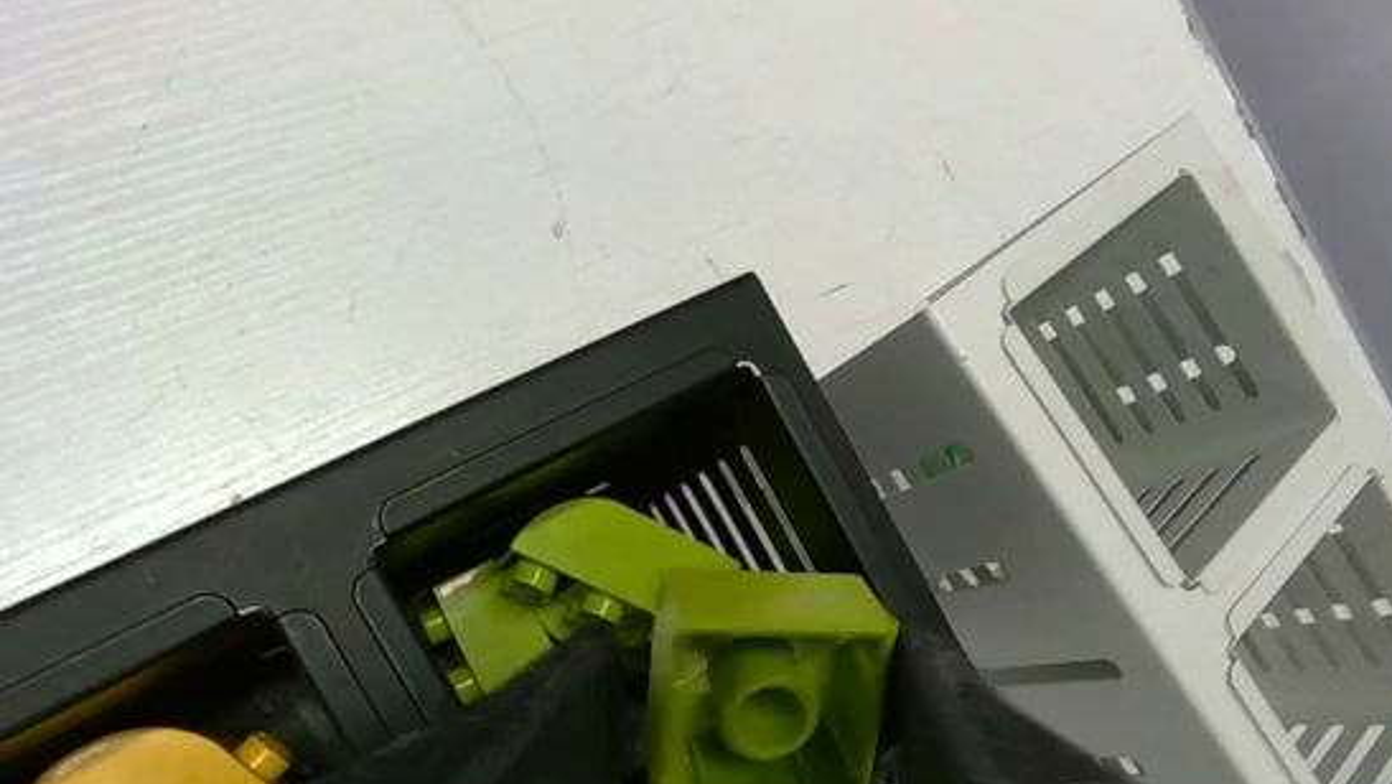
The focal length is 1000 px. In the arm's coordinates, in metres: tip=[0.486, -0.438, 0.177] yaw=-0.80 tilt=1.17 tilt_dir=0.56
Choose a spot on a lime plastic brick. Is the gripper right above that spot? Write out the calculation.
Lime plastic brick: at (767, 660)
Going straight down, the gripper lands at: (759, 648)
Gap right in the picture ≈ -0.003 m
Gap up in the picture ≈ -0.003 m
Picture right, in the arm's axes = (cos(yaw), sin(yaw)) = (cos(-0.80), sin(-0.80)) = (0.697, -0.717)
Picture up, in the arm's axes = (-sin(yaw), cos(yaw)) = (0.717, 0.697)
Move = gap right × picture right + gap up × picture up = -0.003 × (0.697, -0.717) + (-0.003) × (0.717, 0.697) = (-0.004, 0.000) m
Goal = tip + move = (0.486, -0.438) + (-0.004, 0.000) = (0.482, -0.438) m
Distance to move = √((-0.004)² + 0.000²) = 0.004 m
Lined up (within 0.02 m)? 0.004 < 0.02, so yes
